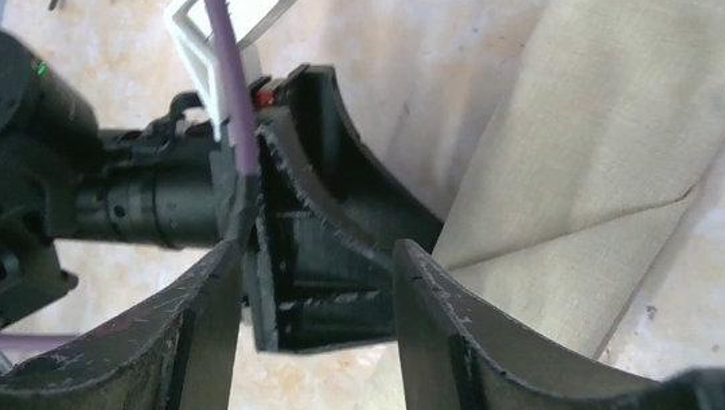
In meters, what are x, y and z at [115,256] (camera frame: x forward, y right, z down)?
(0.493, -0.214, 0.044)

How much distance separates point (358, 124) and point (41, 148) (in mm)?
185

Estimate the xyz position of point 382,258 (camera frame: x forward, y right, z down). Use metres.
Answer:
(0.227, 0.007, 0.020)

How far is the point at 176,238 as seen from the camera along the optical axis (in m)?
0.251

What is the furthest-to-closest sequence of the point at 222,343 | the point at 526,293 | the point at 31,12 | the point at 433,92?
the point at 31,12
the point at 433,92
the point at 526,293
the point at 222,343

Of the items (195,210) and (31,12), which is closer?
(195,210)

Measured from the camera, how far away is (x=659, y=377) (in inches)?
9.98

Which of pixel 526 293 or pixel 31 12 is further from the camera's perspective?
pixel 31 12

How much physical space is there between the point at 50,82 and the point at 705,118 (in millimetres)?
259

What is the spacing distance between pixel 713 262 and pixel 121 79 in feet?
1.497

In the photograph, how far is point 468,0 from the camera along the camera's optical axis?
306 millimetres

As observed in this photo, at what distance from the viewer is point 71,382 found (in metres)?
0.062

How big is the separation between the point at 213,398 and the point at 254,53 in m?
0.182

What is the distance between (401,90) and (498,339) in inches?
10.13

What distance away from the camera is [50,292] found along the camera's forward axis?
0.268 m

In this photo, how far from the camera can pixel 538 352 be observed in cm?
8.3

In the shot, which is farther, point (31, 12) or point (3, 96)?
point (31, 12)

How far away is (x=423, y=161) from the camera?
1.054ft

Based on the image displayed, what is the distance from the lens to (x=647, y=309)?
256 millimetres

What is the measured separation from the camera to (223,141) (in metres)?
0.219

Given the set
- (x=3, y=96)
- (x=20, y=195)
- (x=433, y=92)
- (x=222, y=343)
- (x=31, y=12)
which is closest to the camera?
(x=222, y=343)

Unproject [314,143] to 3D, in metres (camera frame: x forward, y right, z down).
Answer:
(0.280, -0.024, -0.030)

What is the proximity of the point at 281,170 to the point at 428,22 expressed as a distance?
15.8 cm
